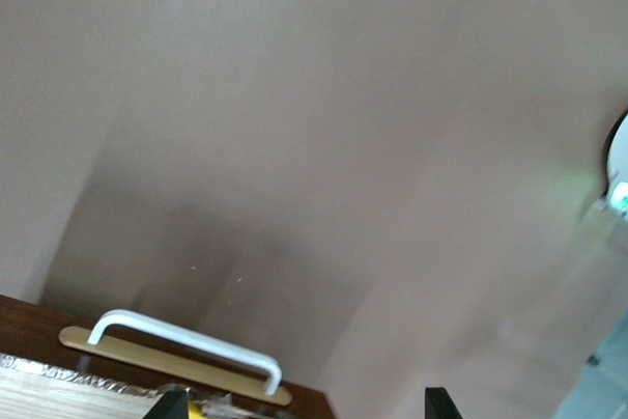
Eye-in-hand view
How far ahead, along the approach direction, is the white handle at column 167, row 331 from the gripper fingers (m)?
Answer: 0.163 metres from the fingertips.
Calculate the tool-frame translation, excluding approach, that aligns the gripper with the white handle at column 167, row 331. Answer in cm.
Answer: Shift 12.5 centimetres to the left and 2.6 centimetres down.
